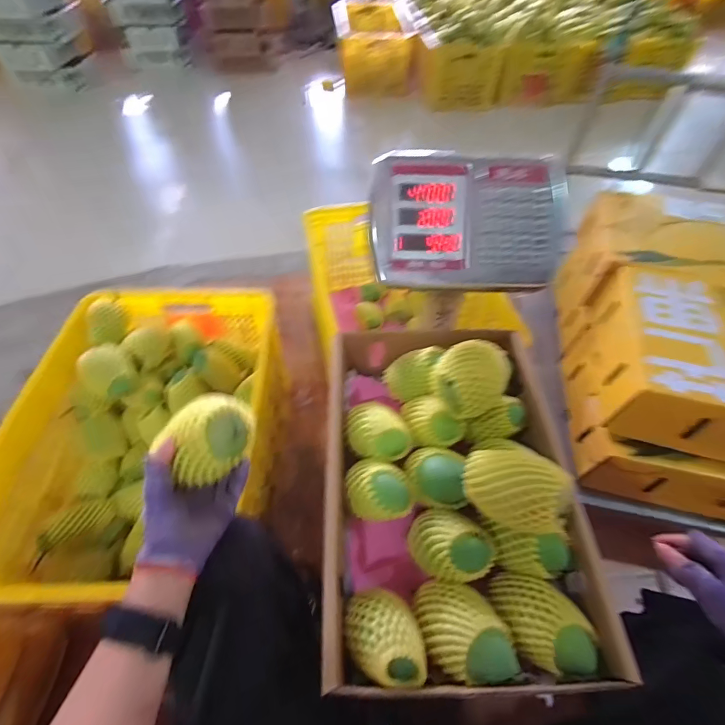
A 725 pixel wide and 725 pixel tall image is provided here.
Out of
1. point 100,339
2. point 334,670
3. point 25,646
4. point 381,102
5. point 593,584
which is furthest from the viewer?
point 381,102

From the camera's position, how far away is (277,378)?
3.203ft

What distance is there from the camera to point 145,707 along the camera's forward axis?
28.8 cm

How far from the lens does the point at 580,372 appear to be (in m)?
0.737

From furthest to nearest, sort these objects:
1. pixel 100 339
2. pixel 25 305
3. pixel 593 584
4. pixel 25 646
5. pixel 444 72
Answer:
pixel 444 72 > pixel 25 305 > pixel 100 339 > pixel 25 646 > pixel 593 584

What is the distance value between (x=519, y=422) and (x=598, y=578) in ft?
0.623

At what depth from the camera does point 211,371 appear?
825 mm

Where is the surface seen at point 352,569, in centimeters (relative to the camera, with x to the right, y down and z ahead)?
(-1.3, 25.1, 46.5)

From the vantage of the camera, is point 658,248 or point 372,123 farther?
point 372,123

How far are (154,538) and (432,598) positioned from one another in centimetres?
27.9

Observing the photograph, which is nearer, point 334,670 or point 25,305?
point 334,670

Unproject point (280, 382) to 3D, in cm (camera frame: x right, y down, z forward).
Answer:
(-21.0, 5.1, 98.3)

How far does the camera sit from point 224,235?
2.114 metres

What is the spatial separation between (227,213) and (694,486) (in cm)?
218.0

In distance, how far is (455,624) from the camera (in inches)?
14.37

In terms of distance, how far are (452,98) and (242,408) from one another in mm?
2183

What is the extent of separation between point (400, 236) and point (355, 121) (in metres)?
2.337

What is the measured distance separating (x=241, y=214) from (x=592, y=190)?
169.4 centimetres

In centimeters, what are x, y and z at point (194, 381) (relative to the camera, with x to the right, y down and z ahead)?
(-35.0, 3.9, 79.8)

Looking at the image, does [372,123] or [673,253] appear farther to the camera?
[372,123]

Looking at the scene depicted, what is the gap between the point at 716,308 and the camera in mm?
634

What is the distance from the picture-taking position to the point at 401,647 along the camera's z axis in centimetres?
34.6

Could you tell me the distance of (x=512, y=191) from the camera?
47.4cm
